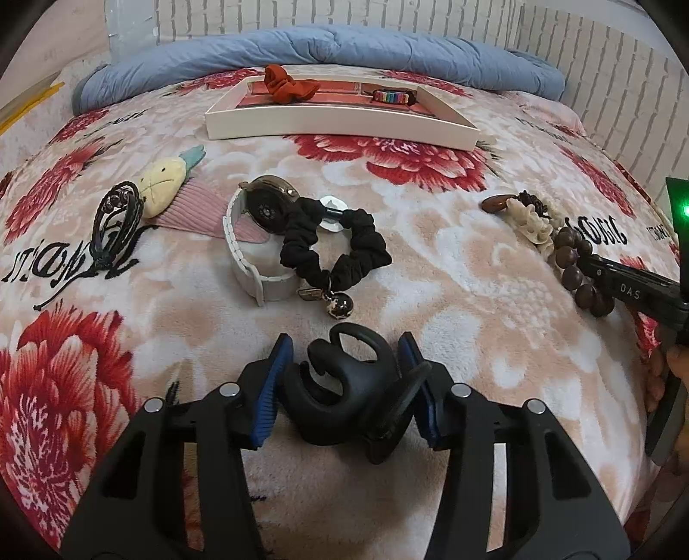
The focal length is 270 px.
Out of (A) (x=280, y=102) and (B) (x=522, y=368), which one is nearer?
(B) (x=522, y=368)

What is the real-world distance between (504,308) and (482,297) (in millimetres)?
17

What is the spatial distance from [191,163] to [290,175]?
0.086 meters

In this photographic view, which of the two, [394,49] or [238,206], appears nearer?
[238,206]

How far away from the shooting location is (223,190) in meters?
0.196

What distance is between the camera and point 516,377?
0.110 m

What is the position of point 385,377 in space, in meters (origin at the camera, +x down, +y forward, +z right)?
(0.035, 0.085, 0.014)

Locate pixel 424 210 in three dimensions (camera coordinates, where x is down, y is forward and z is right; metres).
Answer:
(-0.050, 0.199, 0.063)

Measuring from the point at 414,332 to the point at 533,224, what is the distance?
0.502 ft

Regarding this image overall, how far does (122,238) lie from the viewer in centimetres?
12.9

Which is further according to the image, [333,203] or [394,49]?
[394,49]

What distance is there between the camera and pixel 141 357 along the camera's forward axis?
10.4 cm

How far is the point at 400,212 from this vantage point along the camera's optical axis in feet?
0.637

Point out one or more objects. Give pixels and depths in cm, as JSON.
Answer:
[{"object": "flowered bed blanket", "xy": [452, 258], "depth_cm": 16.9}, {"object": "blue pillow roll", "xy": [344, 56], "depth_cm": 62.5}]

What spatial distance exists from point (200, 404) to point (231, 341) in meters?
0.056

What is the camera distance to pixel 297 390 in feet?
0.259

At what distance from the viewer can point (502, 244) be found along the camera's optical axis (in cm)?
18.6

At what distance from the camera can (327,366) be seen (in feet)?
0.276
